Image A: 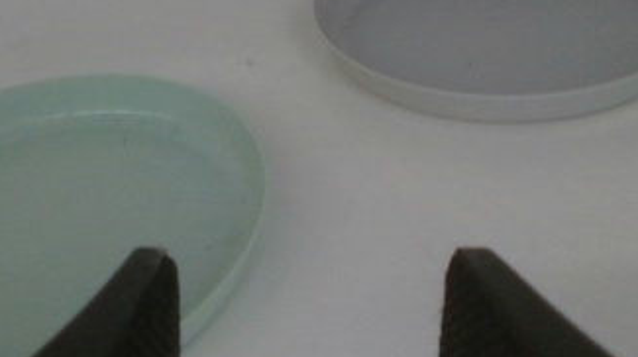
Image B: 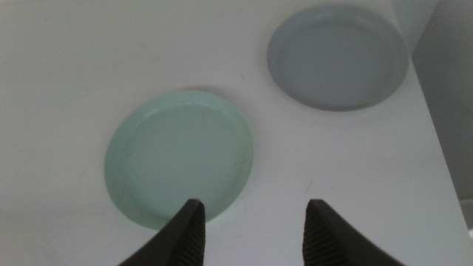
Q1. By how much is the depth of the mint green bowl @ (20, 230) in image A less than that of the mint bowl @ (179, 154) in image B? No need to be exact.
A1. 3in

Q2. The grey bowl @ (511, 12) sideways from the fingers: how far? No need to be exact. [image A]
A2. 5in to the right

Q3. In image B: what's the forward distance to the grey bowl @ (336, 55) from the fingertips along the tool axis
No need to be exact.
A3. 15in

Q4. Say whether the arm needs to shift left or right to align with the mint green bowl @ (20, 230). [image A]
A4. Left

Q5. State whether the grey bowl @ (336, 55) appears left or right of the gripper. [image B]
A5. Right

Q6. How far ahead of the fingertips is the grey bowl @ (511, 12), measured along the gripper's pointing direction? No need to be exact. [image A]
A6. 13in

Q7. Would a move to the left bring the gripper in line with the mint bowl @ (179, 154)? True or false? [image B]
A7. True

